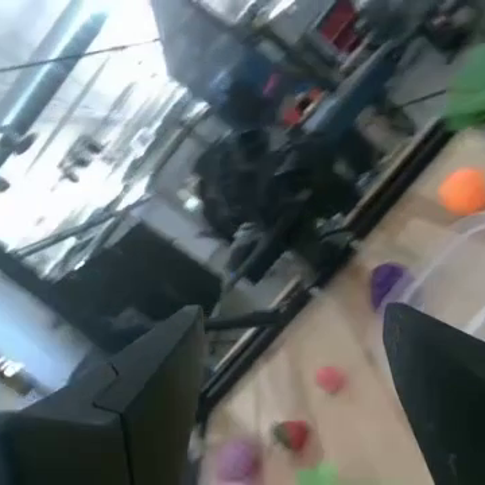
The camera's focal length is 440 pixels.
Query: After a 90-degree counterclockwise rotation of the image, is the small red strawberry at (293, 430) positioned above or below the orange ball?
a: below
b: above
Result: a: below
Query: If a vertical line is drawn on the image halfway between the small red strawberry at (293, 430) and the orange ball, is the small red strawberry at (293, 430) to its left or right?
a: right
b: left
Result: b: left
